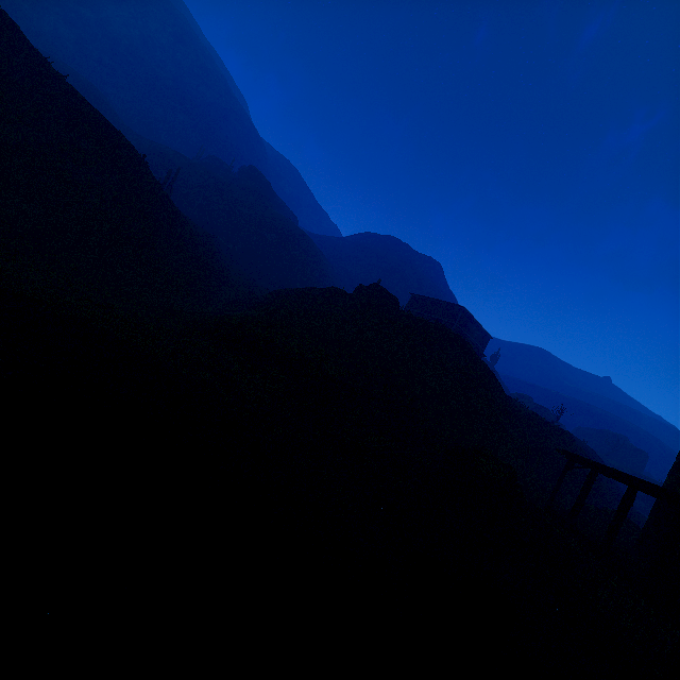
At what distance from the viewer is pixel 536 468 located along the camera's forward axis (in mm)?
24078

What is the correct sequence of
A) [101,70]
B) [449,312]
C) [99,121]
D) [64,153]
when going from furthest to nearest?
[101,70] → [449,312] → [99,121] → [64,153]

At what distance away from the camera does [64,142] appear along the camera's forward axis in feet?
67.1

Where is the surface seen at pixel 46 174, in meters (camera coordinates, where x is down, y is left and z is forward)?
(-9.33, 16.59, 19.20)

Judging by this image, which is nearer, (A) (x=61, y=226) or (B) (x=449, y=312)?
(A) (x=61, y=226)

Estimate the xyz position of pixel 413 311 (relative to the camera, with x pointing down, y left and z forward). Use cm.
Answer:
(-375, -984, 4531)

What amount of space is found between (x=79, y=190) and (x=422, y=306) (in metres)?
36.3

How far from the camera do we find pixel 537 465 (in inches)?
957

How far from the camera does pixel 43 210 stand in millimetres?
18484

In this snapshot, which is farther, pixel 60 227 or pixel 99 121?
pixel 99 121

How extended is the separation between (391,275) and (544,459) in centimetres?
5915

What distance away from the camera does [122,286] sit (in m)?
20.8

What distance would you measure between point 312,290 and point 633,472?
56.9 m

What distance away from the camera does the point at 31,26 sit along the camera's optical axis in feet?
192

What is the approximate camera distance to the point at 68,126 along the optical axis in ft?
69.1

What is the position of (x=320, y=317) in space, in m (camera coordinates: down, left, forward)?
(-1.66, 1.43, 24.77)

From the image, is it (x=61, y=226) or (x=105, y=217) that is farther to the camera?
(x=105, y=217)

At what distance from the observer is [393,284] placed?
77312 mm

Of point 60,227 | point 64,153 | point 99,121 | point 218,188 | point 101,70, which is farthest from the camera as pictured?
point 101,70

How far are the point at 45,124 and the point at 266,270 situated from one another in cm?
3309

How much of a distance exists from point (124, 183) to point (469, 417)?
91.0 feet

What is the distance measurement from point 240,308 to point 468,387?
19523mm

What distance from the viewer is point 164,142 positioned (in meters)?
69.9
